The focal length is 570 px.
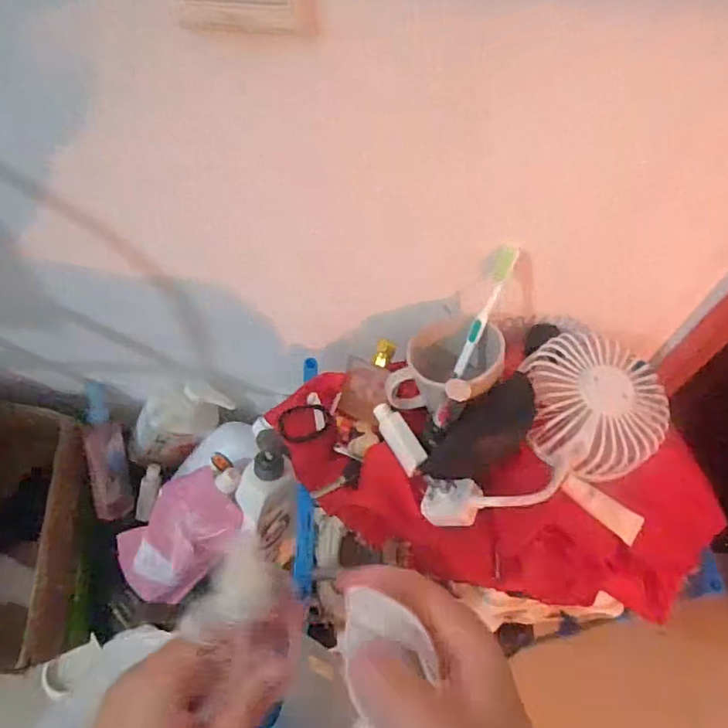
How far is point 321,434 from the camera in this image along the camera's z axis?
0.595 m

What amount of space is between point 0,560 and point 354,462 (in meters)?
0.660

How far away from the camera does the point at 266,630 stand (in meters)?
0.319

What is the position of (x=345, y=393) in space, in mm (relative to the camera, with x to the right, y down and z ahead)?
(-20, 32, 621)

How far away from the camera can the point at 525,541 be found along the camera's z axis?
494 mm

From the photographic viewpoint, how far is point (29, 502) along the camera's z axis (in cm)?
91.5

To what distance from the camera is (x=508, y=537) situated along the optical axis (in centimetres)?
50.2

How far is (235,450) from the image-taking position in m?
0.833

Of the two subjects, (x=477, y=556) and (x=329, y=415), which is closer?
(x=477, y=556)

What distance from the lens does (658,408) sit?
557 millimetres

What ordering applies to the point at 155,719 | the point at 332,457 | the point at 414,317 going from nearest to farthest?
the point at 155,719 → the point at 332,457 → the point at 414,317

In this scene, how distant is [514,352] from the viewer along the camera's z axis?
655 millimetres

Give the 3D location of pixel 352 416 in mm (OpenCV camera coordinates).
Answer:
(-12, 54, 598)

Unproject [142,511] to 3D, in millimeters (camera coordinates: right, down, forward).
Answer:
(-312, 209, 808)

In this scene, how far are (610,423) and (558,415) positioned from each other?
0.047 m

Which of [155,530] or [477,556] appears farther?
[155,530]

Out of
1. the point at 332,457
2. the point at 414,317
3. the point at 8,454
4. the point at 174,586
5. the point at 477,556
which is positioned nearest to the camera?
the point at 477,556

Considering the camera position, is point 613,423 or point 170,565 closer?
point 613,423

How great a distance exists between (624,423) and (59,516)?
2.247 feet

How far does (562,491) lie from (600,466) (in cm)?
4.2

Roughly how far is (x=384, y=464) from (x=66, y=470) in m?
0.457

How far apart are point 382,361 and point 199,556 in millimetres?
364

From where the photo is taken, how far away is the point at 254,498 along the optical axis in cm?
69.0
